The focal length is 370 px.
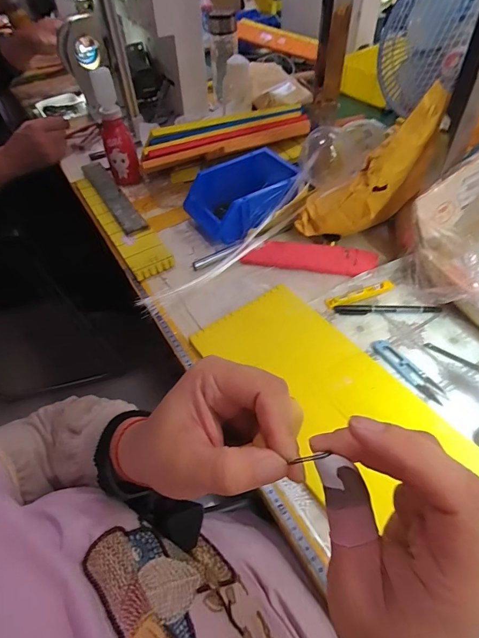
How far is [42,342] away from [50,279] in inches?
15.52

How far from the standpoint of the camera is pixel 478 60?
36.8cm

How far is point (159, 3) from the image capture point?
87.7 centimetres

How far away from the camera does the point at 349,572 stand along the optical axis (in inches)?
6.14

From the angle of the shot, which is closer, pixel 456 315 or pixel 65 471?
pixel 65 471

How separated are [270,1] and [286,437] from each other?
179.0cm

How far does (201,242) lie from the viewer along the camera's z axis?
25.24 inches

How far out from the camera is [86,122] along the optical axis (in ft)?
3.244

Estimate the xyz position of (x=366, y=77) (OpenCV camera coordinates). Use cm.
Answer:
(32.2, -61.2, 98.5)

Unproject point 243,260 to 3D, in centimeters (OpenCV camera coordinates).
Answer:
(0.5, -9.1, 59.3)

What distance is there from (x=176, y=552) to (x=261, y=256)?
433 mm

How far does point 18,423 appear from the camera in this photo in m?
0.349

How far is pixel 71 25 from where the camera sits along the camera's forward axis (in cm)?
92.0

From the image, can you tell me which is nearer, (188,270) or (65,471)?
(65,471)

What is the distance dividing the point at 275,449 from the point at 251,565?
0.763ft

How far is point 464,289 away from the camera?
0.442m

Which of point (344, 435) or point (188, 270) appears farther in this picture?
point (188, 270)

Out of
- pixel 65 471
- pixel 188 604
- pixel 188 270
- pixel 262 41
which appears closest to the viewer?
pixel 188 604

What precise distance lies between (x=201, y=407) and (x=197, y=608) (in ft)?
0.463

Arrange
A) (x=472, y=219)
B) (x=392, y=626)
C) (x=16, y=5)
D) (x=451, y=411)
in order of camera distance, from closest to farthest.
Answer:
1. (x=392, y=626)
2. (x=451, y=411)
3. (x=472, y=219)
4. (x=16, y=5)

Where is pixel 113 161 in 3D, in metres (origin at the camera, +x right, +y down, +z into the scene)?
(-0.254, -0.315, 0.763)

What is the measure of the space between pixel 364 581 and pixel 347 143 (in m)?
0.589

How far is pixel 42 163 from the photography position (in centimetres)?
86.6
